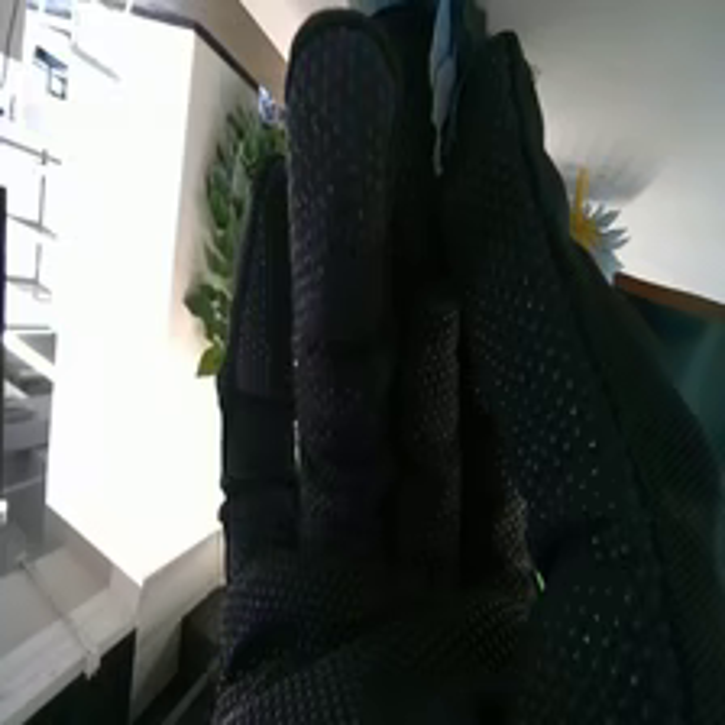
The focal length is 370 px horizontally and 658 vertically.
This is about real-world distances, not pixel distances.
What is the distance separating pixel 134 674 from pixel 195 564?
57.0cm

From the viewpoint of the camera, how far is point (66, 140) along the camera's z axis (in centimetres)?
269.9

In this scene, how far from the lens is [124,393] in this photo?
2.658m

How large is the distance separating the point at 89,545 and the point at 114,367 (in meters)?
0.965

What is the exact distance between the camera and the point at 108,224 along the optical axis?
2.640m

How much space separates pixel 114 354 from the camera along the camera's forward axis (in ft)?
8.755

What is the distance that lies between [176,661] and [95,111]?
246.8 cm

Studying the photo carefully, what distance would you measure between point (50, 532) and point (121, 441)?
1.087 metres

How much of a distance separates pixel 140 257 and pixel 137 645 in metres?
1.590

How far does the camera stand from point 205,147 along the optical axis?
2.584m

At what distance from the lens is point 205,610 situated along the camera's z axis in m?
3.038

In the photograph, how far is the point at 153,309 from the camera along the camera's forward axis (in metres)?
2.567

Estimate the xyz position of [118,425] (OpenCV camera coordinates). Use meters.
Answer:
(-1.836, 0.274, 2.687)

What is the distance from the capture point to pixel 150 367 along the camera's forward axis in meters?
2.591

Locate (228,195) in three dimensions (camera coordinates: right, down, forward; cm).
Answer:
(-90.6, -60.7, 239.6)

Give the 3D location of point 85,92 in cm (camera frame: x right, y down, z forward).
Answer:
(-203.8, -109.6, 263.4)

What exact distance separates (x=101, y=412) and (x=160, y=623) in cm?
100.0

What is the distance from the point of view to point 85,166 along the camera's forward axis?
2.671 metres
